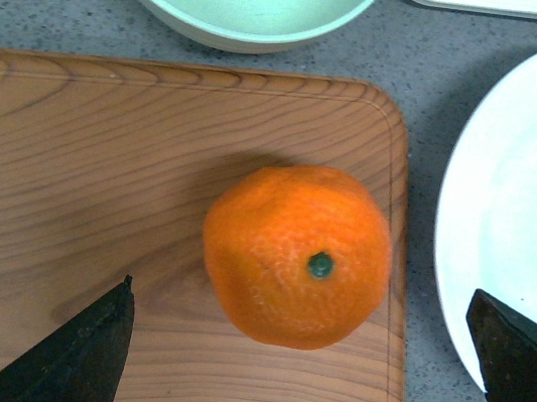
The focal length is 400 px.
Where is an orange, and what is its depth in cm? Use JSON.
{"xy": [296, 256], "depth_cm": 13.0}
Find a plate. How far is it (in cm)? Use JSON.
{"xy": [525, 202], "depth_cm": 23.6}
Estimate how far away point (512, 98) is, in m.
0.207
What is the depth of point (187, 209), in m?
0.191
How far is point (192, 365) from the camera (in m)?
0.192
